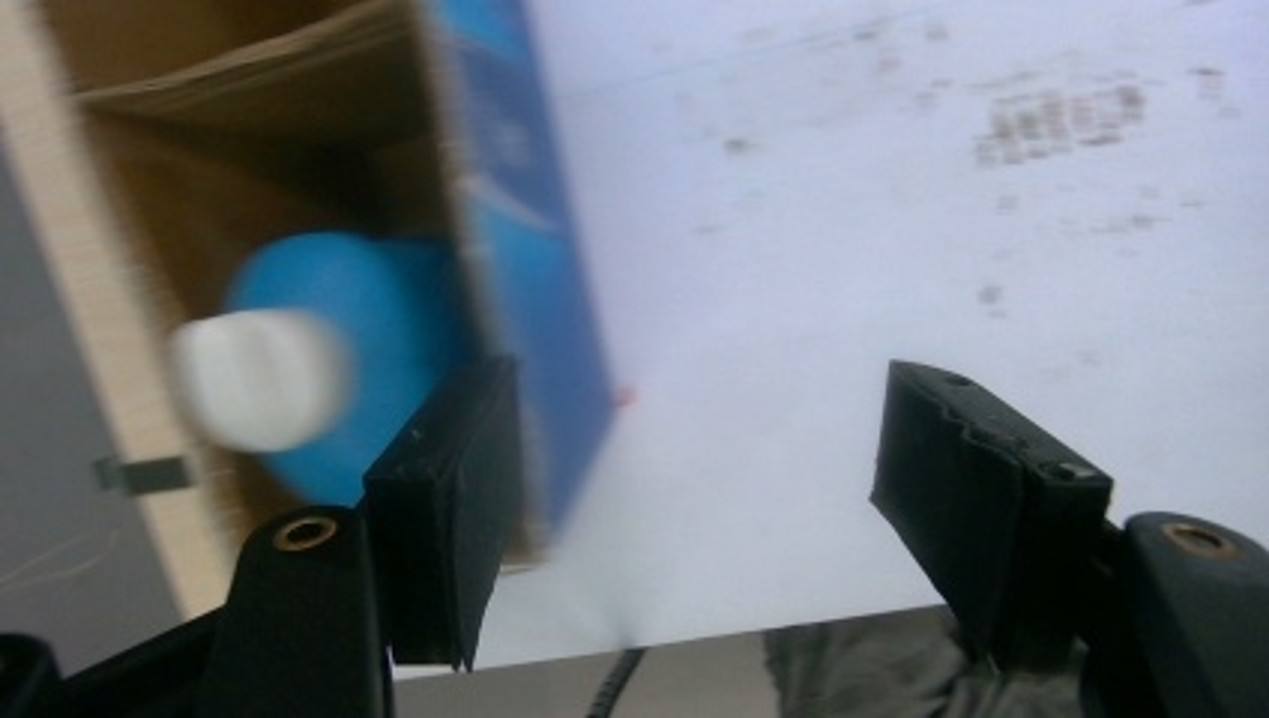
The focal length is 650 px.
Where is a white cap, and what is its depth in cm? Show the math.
Location: (300, 372)
Endpoints: (261, 309), (261, 450)
Size in pixels = 450 − 309 = 141 px
Physical size ≈ 3.2 cm
Depth = focal length × physical size ÷ size in pixels = 650 × 3.2 ÷ 141 = 14.8 cm
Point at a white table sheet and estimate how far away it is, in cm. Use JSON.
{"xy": [899, 192], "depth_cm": 31.0}
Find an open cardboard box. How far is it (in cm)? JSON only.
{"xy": [516, 225], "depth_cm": 20.2}
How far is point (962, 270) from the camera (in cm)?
31.5
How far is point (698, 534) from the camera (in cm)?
35.3
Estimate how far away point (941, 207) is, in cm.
31.0
